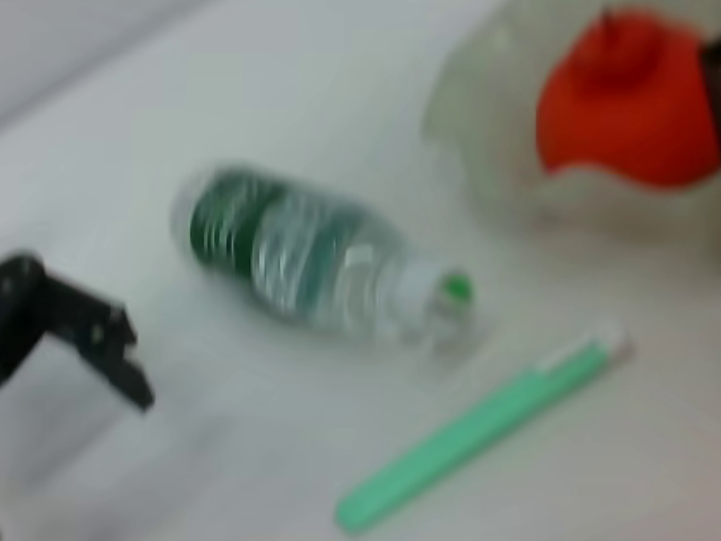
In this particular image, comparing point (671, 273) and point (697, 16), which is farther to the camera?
point (697, 16)

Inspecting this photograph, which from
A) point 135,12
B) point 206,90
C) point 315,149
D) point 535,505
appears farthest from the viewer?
point 135,12

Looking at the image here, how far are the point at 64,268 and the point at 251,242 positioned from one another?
208mm

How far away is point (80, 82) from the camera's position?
883 millimetres

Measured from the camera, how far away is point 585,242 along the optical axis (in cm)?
46.2

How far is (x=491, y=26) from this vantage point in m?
0.527

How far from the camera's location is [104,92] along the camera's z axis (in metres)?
0.843

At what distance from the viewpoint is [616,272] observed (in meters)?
0.439

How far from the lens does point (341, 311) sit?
44.8cm

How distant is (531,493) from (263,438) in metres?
0.125

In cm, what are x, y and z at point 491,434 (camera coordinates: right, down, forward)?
(4.8, 6.0, 38.7)

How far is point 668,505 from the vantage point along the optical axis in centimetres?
34.3

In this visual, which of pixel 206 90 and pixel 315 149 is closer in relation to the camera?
pixel 315 149

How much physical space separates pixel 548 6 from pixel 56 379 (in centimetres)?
31.6

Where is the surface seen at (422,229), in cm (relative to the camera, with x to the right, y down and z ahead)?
(3.1, -2.1, 51.8)

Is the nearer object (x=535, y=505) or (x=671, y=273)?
(x=535, y=505)

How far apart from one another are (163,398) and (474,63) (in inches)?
8.74

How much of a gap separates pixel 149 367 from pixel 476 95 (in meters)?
0.208

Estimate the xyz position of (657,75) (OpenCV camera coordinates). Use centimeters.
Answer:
(12.4, -8.2, 44.5)

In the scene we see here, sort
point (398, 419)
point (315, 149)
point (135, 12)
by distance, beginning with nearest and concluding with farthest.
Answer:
point (398, 419) → point (315, 149) → point (135, 12)

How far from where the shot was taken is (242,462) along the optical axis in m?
0.437

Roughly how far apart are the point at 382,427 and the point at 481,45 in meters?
0.209

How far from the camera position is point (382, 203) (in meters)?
0.551
